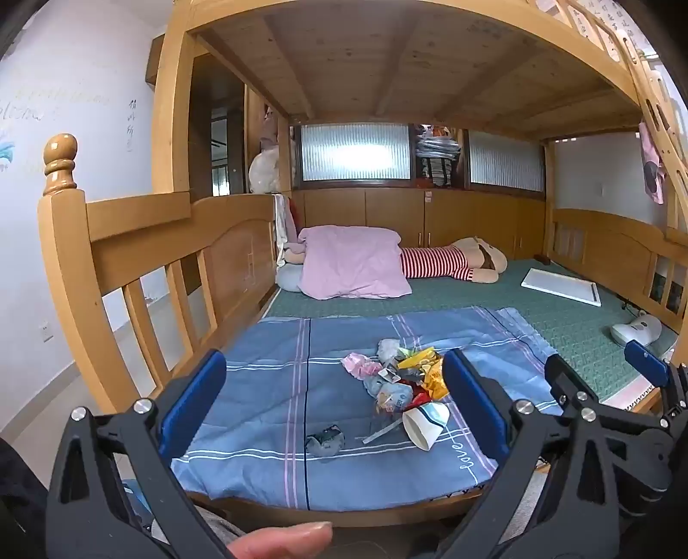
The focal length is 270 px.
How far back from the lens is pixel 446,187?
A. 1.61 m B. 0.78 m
A

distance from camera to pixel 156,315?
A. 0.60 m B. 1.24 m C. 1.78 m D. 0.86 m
C

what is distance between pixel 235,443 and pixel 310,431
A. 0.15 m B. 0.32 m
A

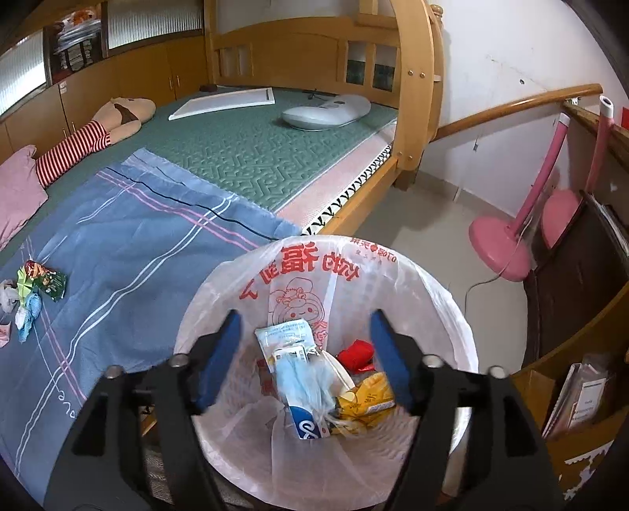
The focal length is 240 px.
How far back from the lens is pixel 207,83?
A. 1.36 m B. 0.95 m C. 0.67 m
A

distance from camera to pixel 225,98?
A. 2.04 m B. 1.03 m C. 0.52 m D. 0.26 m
B

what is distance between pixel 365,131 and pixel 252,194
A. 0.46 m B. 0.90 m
A

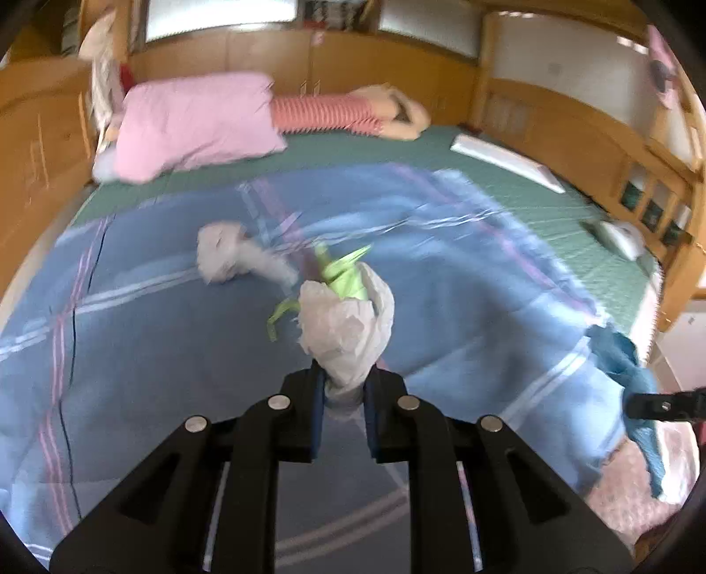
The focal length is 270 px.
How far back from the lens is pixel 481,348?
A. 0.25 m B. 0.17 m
A

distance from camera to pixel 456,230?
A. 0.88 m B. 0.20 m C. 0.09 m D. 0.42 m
D

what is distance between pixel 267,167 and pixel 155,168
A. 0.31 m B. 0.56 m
A

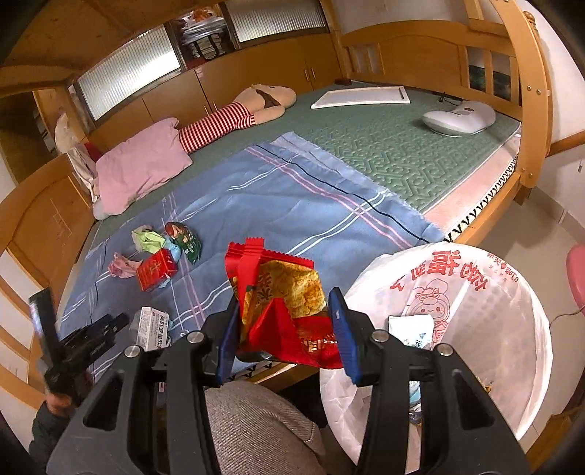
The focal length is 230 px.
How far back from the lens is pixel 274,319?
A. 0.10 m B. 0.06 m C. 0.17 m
A

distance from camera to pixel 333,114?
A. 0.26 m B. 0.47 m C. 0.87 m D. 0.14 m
C

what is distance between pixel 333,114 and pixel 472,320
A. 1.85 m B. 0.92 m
B

